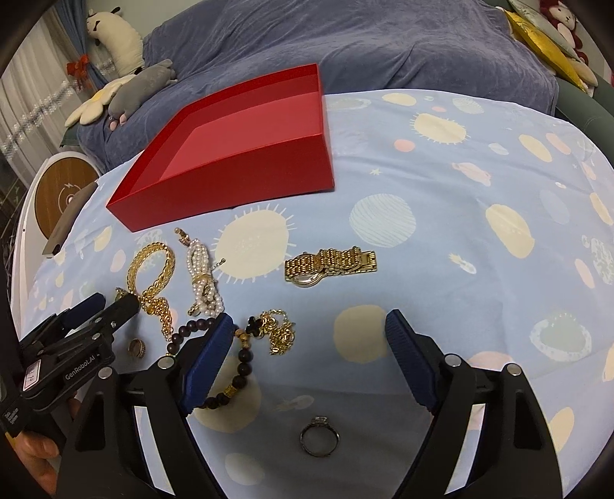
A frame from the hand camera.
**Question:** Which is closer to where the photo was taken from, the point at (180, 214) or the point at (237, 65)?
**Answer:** the point at (180, 214)

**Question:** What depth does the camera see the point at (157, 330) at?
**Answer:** approximately 0.145 m

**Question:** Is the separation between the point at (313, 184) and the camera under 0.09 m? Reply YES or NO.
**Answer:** NO

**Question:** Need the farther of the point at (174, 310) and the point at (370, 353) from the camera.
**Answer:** the point at (174, 310)

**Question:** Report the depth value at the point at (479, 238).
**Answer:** approximately 0.129 m

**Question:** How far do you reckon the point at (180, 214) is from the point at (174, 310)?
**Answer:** approximately 0.094 m

